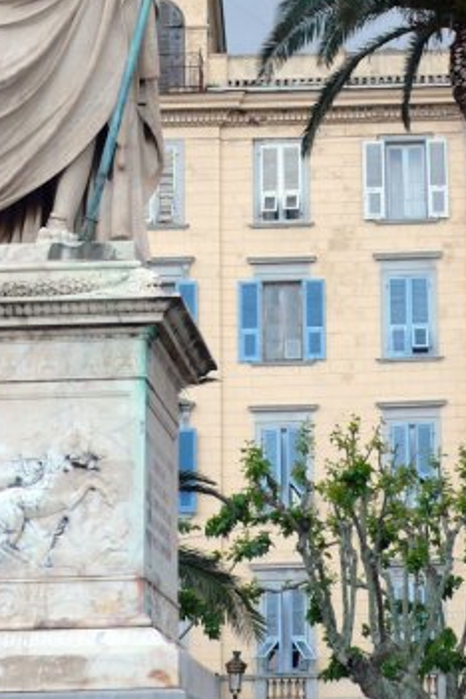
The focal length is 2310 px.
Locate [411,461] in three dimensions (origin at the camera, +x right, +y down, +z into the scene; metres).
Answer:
(3.38, 2.11, 44.17)

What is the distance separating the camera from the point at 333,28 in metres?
24.5

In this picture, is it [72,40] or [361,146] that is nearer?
[72,40]

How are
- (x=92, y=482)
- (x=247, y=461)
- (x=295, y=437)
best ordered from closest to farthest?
(x=92, y=482) < (x=247, y=461) < (x=295, y=437)

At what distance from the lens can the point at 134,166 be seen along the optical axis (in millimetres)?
11970

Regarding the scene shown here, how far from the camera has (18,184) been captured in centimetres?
1174

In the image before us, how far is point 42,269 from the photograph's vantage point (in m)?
11.2

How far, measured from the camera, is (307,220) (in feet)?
158

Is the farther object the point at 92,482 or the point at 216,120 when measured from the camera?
the point at 216,120

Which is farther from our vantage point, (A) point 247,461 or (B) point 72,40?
(A) point 247,461

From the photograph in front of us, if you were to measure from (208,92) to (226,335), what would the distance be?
16.8 feet

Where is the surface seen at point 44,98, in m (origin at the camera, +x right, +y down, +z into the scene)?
(-0.97, -1.29, 11.82)

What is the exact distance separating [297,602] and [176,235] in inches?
317

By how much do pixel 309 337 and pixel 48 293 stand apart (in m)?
36.5

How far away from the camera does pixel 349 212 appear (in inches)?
1900

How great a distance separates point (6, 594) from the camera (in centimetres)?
1075

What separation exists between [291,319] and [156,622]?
36711 mm

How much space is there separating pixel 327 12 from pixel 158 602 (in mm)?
14816

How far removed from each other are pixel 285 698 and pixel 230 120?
12.0m

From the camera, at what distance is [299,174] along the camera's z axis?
48206mm

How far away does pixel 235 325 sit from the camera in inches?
1869

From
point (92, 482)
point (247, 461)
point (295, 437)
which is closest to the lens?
point (92, 482)

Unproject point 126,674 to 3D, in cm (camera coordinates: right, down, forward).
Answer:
(-48, 147, 1051)
